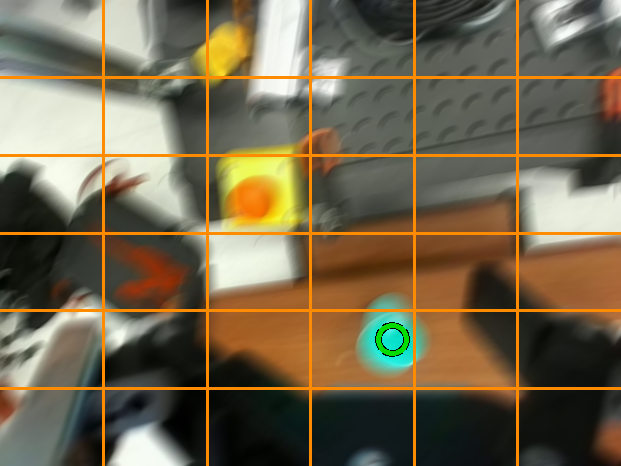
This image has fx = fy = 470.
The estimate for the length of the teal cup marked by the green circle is 6.9cm.
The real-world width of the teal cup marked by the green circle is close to 4.8cm.
